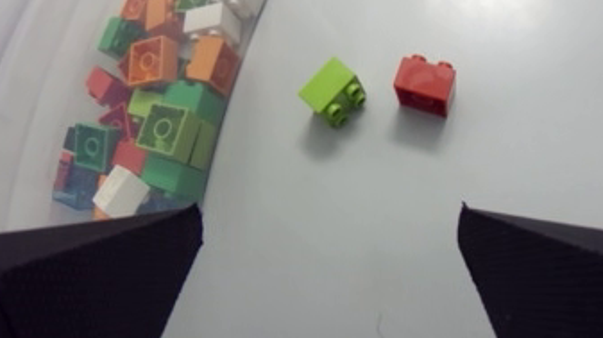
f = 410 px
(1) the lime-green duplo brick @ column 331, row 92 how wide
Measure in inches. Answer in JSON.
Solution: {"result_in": 1.2}
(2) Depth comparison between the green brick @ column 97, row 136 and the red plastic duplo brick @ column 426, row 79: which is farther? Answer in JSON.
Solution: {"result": "red plastic duplo brick"}
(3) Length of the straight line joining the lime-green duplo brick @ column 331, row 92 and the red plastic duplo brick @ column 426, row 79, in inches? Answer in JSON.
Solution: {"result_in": 2.1}
